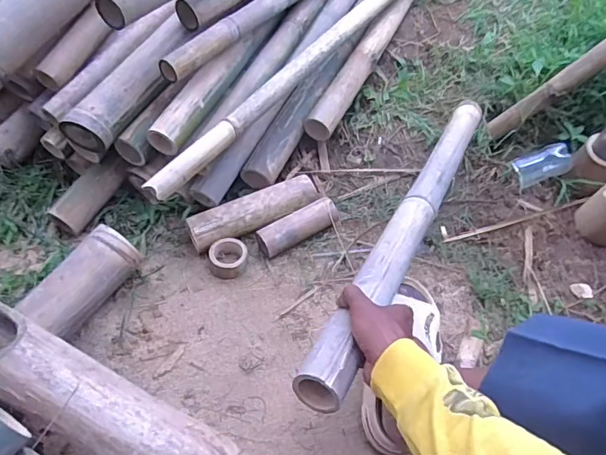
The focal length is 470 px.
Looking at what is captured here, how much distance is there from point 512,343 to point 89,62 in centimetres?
80.9

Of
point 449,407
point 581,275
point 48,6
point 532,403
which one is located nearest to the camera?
point 449,407

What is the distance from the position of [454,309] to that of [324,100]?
1.475 ft

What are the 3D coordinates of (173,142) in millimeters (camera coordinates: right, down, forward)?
(-211, -139, 758)

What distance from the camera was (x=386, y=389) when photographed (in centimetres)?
43.6

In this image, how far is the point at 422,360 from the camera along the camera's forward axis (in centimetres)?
42.8

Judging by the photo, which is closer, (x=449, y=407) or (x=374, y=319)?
(x=449, y=407)

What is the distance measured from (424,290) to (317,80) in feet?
1.525

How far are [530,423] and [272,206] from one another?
518 millimetres

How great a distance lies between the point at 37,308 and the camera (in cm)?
64.6

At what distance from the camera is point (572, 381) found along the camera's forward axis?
16.86 inches

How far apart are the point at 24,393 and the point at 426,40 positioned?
0.996 m

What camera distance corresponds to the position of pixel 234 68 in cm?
84.4

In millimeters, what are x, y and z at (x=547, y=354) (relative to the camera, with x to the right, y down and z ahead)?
(240, 125, 462)

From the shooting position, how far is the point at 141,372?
2.282 ft

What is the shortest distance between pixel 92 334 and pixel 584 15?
1.110 meters

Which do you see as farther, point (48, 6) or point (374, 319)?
point (48, 6)

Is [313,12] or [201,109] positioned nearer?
[201,109]

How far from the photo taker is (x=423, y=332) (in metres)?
0.682

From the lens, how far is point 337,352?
19.08 inches

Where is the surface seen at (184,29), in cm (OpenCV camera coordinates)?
(-20.9, -34.9, 82.0)

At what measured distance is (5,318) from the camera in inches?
23.55

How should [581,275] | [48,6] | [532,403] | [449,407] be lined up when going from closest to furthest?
[449,407], [532,403], [48,6], [581,275]
